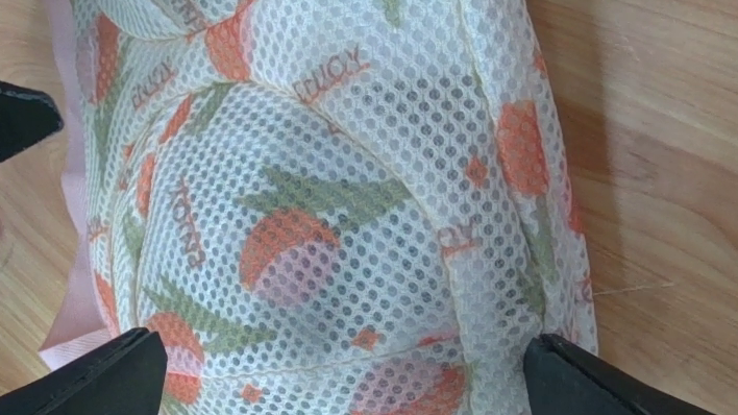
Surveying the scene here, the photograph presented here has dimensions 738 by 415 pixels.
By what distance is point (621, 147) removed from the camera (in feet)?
0.545

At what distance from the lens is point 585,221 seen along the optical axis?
17.2 centimetres

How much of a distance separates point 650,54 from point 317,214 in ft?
0.280

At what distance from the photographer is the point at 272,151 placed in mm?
163

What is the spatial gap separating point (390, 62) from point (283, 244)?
1.89 inches

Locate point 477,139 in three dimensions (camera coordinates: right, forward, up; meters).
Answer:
(0.023, 0.145, 0.014)

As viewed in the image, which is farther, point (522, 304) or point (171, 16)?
point (171, 16)

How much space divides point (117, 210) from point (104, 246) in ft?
0.066

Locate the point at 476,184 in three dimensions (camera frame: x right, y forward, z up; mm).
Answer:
(23, 145, 5)

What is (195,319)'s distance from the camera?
6.73 inches

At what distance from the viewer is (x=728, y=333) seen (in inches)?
6.17

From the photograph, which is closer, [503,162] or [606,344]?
[503,162]

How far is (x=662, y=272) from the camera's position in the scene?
0.536 ft

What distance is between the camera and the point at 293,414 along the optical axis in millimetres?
163

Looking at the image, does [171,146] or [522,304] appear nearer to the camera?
[522,304]

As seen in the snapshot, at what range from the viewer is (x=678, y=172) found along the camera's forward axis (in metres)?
0.160

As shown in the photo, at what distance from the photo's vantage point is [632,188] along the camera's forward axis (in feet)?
0.543

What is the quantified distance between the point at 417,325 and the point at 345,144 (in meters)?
0.044

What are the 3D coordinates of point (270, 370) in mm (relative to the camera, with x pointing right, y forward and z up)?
(-24, 163, -40)

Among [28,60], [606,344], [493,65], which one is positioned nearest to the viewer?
[493,65]

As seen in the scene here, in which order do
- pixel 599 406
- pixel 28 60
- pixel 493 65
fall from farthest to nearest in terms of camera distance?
1. pixel 28 60
2. pixel 493 65
3. pixel 599 406

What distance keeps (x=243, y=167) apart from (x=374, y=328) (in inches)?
2.01
